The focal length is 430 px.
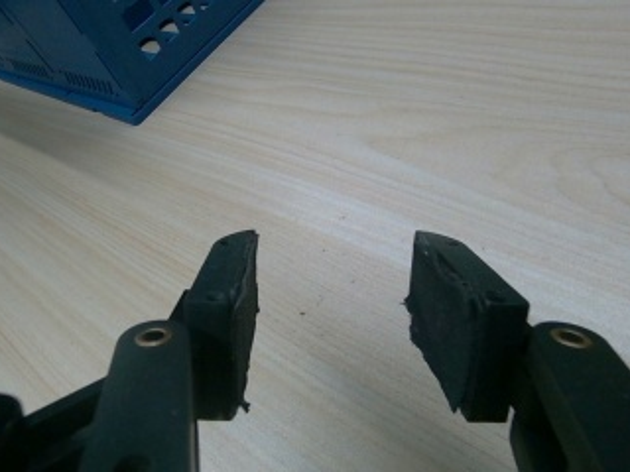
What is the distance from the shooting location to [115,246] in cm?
20.2

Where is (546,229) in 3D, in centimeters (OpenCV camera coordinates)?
(8.1, -0.2, 15.3)

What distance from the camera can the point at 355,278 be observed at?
0.528 ft

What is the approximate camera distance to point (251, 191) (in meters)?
0.201

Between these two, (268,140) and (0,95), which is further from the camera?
(0,95)

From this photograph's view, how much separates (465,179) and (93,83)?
23.1 cm

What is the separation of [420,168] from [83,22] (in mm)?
187

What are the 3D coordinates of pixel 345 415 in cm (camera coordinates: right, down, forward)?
(0.9, 5.7, 13.5)

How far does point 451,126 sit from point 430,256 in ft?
0.400

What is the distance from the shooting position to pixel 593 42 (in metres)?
0.199

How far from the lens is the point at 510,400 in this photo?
7.5 centimetres

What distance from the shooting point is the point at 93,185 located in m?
0.234

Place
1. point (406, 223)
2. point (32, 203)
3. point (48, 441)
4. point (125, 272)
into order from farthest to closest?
point (32, 203)
point (125, 272)
point (406, 223)
point (48, 441)

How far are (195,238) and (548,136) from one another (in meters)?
0.154

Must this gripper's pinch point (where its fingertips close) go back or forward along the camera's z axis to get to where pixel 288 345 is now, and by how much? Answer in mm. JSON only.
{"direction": "forward", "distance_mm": 40}

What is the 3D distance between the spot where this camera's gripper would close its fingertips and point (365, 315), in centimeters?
4.7

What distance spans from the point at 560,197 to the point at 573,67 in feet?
0.244

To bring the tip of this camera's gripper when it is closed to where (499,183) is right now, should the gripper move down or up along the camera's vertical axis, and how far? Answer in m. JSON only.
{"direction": "up", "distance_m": 0.027}

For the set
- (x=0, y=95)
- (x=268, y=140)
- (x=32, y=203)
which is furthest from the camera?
(x=0, y=95)

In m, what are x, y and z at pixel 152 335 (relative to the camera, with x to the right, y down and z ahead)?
(-0.027, 0.016, 0.069)

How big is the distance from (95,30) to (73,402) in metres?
0.224

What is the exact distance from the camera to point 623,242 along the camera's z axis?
14.4 centimetres

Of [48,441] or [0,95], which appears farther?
[0,95]

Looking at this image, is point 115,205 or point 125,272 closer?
point 125,272

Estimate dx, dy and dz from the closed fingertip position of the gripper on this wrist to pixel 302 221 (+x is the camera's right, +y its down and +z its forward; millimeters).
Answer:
(-9, -13, 70)

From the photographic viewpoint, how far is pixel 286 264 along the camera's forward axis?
172 mm

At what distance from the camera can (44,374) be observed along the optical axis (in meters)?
0.170
